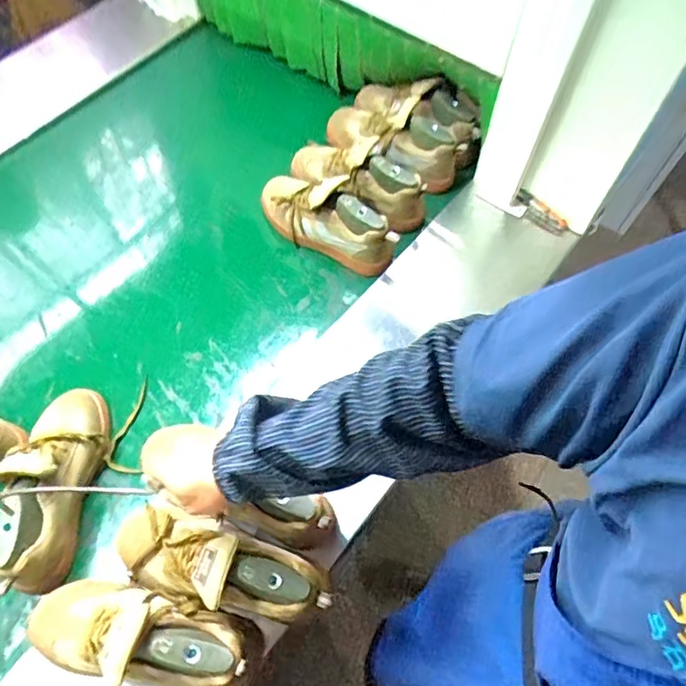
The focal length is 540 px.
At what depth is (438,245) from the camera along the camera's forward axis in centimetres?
118.0

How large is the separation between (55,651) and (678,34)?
1.04 metres

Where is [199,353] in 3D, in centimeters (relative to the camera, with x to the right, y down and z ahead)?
(-23.5, 1.7, 89.0)

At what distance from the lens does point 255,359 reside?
2.917ft

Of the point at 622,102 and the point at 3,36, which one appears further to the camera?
the point at 3,36

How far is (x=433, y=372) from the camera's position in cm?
43.1

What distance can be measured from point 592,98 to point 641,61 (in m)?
0.07

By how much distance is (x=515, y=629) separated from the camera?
46.4 centimetres

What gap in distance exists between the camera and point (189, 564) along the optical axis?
64.7 centimetres

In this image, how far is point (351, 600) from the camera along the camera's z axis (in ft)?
4.16

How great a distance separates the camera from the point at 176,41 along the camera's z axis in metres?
1.25

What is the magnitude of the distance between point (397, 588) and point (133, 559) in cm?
74.5

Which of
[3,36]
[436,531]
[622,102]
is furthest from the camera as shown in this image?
[3,36]

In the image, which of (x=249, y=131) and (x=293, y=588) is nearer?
(x=293, y=588)

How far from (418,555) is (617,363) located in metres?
1.06

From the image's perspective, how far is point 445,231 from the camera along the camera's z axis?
43.74 inches

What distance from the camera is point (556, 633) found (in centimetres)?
33.7

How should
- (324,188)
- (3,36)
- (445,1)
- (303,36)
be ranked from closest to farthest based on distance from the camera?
(445,1), (324,188), (303,36), (3,36)

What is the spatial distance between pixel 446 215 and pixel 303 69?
0.43m

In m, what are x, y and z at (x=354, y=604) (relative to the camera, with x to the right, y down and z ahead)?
(0.026, 0.610, 1.267)

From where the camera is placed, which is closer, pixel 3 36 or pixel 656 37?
pixel 656 37

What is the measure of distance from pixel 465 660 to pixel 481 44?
77.1 centimetres

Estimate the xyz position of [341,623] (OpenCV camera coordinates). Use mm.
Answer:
(-4, 649, 1260)
